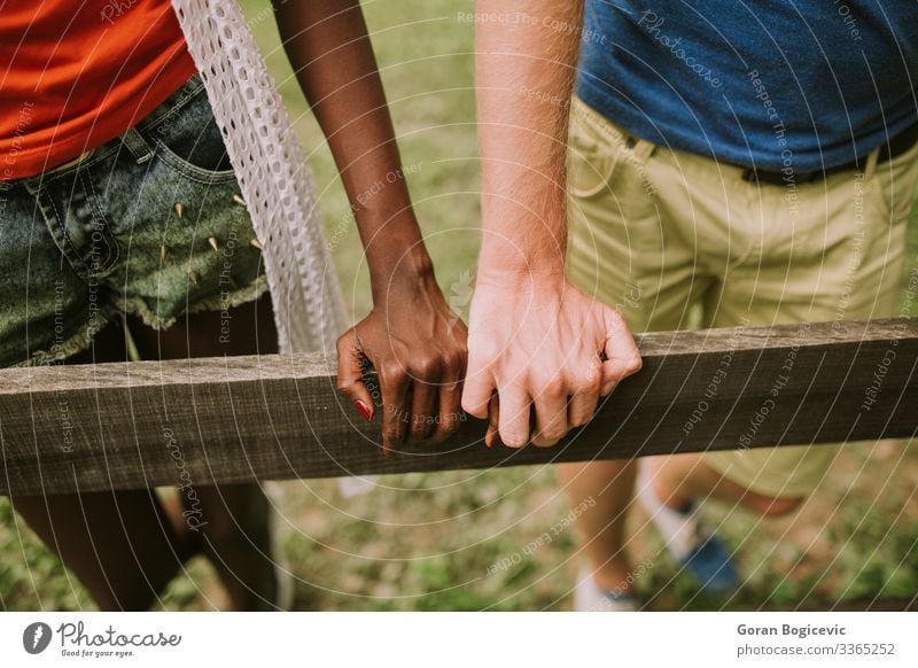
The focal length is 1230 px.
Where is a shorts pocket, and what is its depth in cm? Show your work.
Location: (191, 140)
Edges: (169, 110), (223, 181)
Size in pixels = √((223 − 169)² + (181 − 110)²) = 89 px
Physical size ≈ 12.0 cm
Distance from the camera = focal length × physical size ÷ size in pixels = 1230 × 12.0 ÷ 89 = 165.8 cm
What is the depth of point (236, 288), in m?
1.787
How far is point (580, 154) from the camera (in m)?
1.988
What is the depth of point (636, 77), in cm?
187.4
